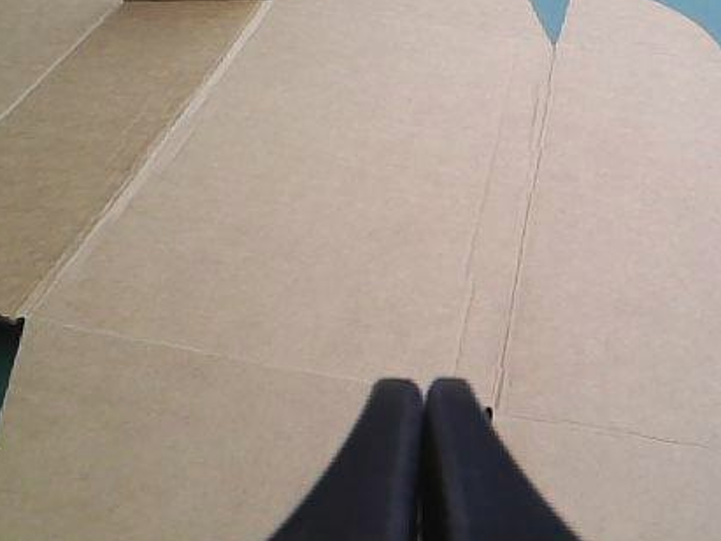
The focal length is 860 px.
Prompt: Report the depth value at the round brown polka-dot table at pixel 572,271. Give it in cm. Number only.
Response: No round brown polka-dot table in this image.

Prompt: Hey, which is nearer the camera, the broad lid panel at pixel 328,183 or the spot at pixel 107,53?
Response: broad lid panel at pixel 328,183

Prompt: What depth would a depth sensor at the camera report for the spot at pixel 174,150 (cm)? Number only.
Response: 43.8

